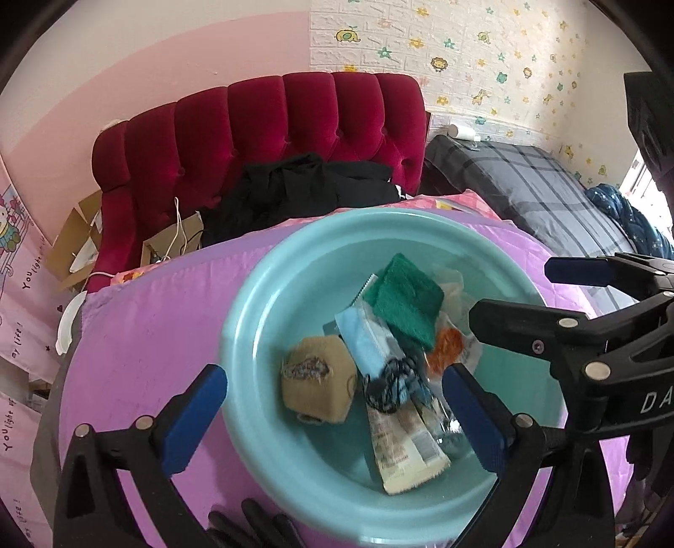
Checking: how far is the point at <236, 412> from my camera right now (meters)? Answer in a sentence.
=> Along the camera's viewing axis, the point at <236, 412> is 0.134 m out.
Which has the lower depth value, the point at <242, 202> or the point at <370, 417>? Answer in a sentence.
=> Of the point at <242, 202> and the point at <370, 417>, the shallower in depth is the point at <370, 417>.
What's the camera depth reading for the point at <277, 481> (meters)? Answer in a sentence.
=> Along the camera's viewing axis, the point at <277, 481> is 0.113 m out.
Farther one, the point at <391, 329> or the point at <150, 184>? Answer in a sentence.
=> For the point at <391, 329> versus the point at <150, 184>, the deeper object is the point at <150, 184>.
Need depth of the point at <536, 292> from the camera. Use meters. Answer in a sentence.
=> From the viewpoint of this photo, the point at <536, 292> is 0.182 m away.
need distance the point at <150, 184> to the point at <277, 481>
Use meters. Answer in a sentence.
=> The distance separating the point at <150, 184> and the point at <277, 481> is roughly 0.898 m.
